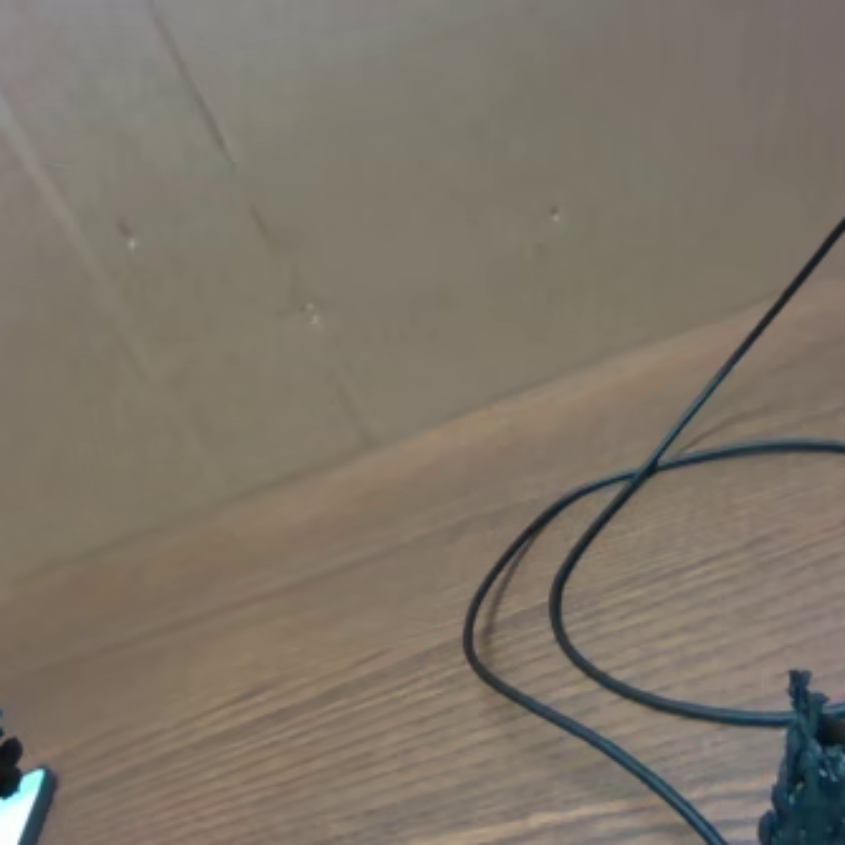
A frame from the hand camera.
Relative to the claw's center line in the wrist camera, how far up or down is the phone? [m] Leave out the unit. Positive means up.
-0.282
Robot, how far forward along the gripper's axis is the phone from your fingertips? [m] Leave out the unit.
0.221
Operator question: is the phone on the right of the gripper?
No
